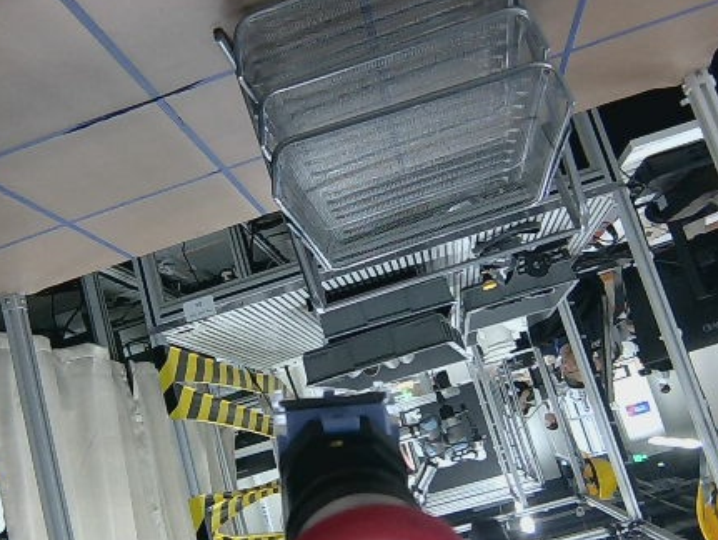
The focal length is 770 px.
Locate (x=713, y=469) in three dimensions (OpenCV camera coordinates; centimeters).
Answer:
(72.3, 40.8, 160.5)

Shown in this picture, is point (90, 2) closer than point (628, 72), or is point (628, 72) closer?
point (90, 2)

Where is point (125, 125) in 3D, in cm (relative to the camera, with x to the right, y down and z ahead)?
(-26.1, -16.1, 86.1)

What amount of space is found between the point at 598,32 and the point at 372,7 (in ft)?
1.249

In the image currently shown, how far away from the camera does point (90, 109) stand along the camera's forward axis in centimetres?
80.4

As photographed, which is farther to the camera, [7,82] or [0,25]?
[7,82]

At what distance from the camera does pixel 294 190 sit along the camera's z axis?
2.399ft

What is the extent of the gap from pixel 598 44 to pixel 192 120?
522 mm

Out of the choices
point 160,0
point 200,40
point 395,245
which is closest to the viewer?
point 160,0

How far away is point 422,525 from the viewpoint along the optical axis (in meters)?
0.133

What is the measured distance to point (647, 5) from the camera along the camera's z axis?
0.958 metres

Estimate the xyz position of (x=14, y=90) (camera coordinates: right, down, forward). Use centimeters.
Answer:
(-33.0, -17.2, 73.1)

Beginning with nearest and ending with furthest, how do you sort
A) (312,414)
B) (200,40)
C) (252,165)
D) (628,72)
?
(312,414), (200,40), (252,165), (628,72)

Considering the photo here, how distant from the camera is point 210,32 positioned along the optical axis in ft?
2.426

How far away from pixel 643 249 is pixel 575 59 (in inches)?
33.52

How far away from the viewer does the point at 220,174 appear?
1.065 metres

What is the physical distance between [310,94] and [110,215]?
51.3 cm

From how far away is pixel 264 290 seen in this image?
194.3 cm

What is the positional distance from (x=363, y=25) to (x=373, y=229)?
269mm

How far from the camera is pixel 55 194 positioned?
0.970 meters

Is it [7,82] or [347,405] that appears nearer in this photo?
[347,405]

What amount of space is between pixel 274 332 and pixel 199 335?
0.300 meters

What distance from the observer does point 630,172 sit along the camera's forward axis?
1.937m
